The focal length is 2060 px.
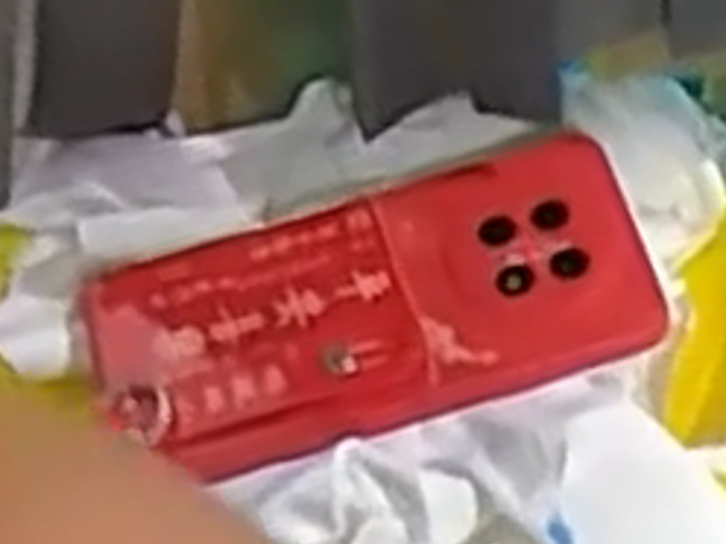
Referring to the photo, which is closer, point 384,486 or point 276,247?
point 384,486

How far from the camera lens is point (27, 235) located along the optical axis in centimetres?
65.4

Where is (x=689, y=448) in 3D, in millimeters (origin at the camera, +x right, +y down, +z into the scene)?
(96, 52, 606)

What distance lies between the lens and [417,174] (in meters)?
0.654

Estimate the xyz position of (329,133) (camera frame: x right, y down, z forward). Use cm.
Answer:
(-1.1, -4.4, 65.7)

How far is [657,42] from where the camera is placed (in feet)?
2.051

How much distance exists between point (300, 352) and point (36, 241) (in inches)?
3.93

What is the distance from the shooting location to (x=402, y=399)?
0.606m

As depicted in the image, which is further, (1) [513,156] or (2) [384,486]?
(1) [513,156]

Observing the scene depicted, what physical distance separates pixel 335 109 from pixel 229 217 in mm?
50

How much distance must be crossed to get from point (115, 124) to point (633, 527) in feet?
0.676

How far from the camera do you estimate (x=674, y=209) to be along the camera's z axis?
66.8 centimetres

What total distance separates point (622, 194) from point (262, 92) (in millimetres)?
117

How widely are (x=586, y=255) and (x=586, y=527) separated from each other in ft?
0.286

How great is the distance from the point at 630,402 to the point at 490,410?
4.2cm

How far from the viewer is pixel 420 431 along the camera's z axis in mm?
609

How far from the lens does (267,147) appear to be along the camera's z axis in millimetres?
651

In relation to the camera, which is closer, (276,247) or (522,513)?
(522,513)

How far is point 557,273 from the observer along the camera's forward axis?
62.2cm

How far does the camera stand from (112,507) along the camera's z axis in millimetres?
303

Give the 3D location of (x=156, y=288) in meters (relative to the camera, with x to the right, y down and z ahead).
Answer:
(-0.064, 0.005, 0.642)
